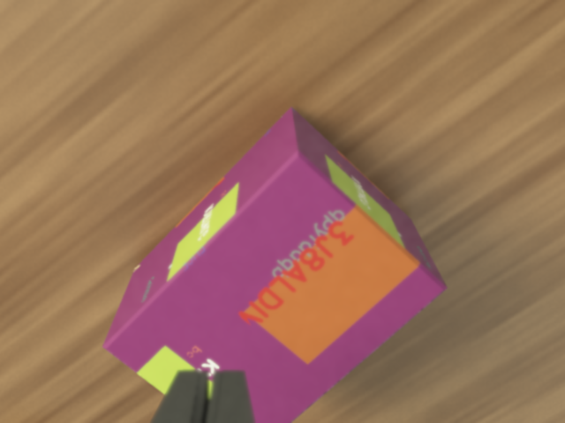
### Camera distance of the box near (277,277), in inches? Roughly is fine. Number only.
6

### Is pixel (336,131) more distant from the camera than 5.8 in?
Yes.

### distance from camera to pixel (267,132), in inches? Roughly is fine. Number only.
7

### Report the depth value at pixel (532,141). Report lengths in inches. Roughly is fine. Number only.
7

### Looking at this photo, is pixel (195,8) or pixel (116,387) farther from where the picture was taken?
pixel (116,387)

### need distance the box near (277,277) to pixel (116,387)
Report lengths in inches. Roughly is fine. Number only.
4

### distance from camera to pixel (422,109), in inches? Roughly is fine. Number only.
7

